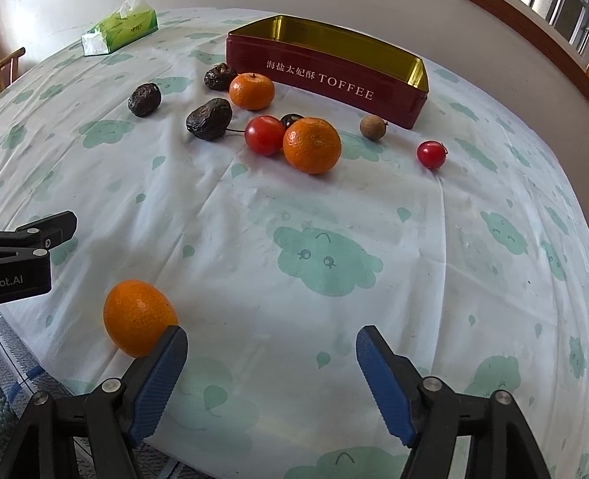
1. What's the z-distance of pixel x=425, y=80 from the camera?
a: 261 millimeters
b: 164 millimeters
a
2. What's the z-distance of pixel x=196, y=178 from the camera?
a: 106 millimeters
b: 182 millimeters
b
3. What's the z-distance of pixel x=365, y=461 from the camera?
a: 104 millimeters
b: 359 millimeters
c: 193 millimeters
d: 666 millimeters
a
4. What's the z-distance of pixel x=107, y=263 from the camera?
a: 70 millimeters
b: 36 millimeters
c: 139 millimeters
c
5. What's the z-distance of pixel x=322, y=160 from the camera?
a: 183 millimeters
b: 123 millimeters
a
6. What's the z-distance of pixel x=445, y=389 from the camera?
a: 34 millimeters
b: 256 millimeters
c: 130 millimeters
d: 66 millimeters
d
